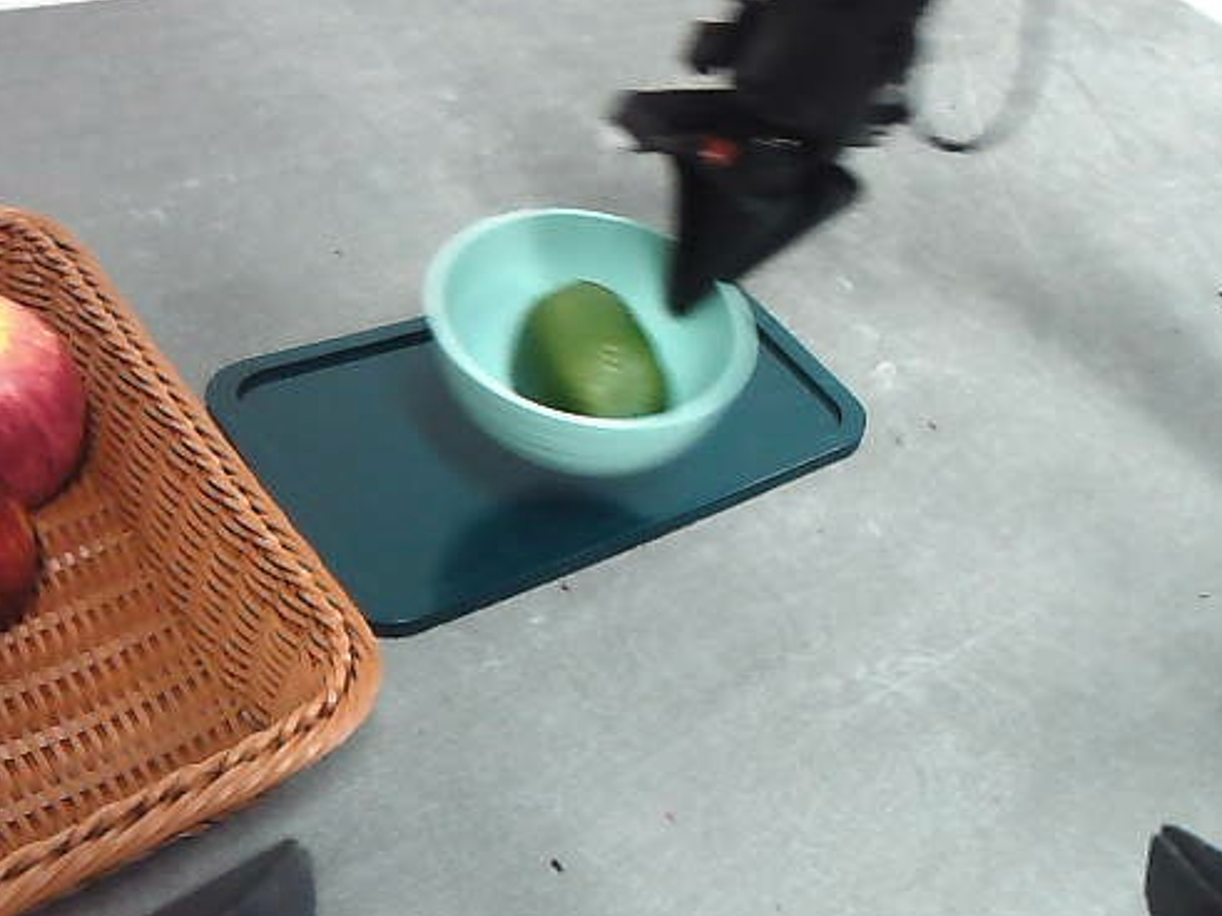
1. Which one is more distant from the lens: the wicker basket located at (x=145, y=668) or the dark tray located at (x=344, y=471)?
It's the dark tray.
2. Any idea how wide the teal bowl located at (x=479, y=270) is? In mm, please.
roughly 127 millimetres
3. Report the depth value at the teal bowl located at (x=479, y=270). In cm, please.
The camera is 46.1 centimetres from the teal bowl located at (x=479, y=270).
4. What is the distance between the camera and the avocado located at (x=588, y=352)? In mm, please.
Roughly 456 millimetres from the viewpoint.
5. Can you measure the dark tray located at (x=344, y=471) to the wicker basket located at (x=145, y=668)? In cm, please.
Around 12.1 centimetres, point to point.
